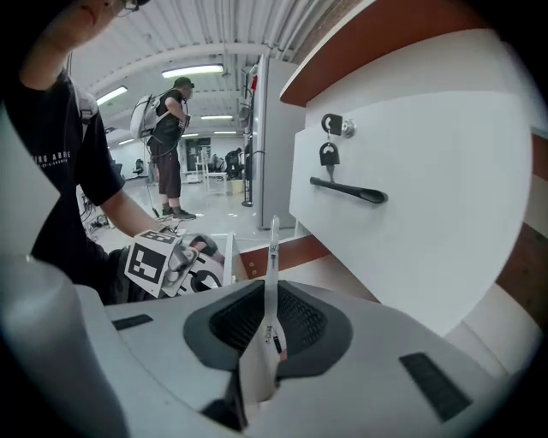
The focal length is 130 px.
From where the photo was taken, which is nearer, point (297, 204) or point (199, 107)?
point (297, 204)

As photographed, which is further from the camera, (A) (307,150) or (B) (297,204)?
(B) (297,204)

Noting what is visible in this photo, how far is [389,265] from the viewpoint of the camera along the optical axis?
8.7 centimetres

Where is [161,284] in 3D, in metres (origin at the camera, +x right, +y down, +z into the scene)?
(-0.171, 0.102, 0.149)

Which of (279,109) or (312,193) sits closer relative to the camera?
(312,193)

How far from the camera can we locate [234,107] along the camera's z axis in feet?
12.46

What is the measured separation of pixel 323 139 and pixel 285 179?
3.161 feet

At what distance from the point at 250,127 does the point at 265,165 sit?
1081 millimetres

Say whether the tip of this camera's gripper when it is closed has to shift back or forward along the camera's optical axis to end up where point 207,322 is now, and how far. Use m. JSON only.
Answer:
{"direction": "back", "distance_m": 0.061}

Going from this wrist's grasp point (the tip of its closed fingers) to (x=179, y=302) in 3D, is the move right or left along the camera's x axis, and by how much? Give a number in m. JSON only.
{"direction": "left", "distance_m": 0.045}

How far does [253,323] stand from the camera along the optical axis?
82 millimetres

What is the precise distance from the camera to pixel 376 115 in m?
0.08

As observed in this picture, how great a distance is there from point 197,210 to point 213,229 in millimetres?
727

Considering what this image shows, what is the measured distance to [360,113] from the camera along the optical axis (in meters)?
0.10

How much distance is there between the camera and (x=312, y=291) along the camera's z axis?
0.274ft

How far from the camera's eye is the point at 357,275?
120mm

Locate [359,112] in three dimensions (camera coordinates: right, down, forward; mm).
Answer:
(92, -112, 100)

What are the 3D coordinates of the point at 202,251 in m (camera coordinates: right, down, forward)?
(-0.120, 0.057, 0.203)

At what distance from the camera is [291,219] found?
1.28 metres

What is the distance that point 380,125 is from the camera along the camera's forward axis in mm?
83

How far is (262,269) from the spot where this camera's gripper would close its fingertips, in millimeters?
224

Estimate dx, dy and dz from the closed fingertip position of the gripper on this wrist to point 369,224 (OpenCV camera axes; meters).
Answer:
(0.100, -0.046, 0.003)

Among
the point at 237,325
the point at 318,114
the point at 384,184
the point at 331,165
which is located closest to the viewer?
the point at 237,325

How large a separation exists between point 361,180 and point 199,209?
6.401 ft

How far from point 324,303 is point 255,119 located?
1365mm

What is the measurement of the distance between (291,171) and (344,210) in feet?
3.37

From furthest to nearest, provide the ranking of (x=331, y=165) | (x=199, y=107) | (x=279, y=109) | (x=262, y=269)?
(x=199, y=107)
(x=279, y=109)
(x=262, y=269)
(x=331, y=165)
